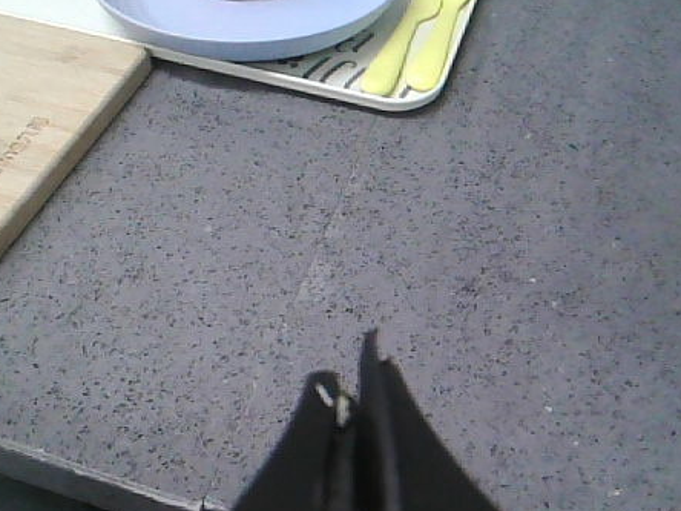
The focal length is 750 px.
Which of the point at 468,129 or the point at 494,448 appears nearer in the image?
the point at 494,448

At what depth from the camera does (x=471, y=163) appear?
44.9 centimetres

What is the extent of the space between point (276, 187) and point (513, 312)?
5.91 inches

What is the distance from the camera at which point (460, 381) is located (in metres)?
0.355

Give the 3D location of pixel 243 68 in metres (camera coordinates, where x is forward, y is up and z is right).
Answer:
(0.482, 0.121, -0.063)

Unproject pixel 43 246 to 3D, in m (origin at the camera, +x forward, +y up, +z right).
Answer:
(0.410, 0.005, -0.160)

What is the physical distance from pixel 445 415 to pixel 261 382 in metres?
0.085

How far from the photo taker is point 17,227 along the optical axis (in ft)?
1.349

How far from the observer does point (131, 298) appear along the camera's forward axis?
0.385 meters

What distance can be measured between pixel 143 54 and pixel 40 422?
0.842ft

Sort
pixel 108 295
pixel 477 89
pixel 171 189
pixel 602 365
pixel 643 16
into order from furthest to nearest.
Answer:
pixel 643 16 > pixel 477 89 > pixel 171 189 > pixel 108 295 > pixel 602 365

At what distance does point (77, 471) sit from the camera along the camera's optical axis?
0.327 m

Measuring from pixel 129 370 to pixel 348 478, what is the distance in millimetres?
285

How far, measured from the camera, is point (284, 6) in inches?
21.16

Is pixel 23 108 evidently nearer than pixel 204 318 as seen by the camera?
No

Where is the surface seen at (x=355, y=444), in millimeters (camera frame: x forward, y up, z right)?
(95, -23, 2)

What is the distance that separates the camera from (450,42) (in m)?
0.519

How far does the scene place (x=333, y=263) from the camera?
0.398 meters

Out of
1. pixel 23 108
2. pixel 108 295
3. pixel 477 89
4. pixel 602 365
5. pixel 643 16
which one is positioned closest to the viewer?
pixel 602 365

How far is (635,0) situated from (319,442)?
56.6cm

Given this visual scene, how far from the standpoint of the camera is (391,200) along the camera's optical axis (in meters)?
0.428

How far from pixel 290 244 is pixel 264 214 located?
0.028m
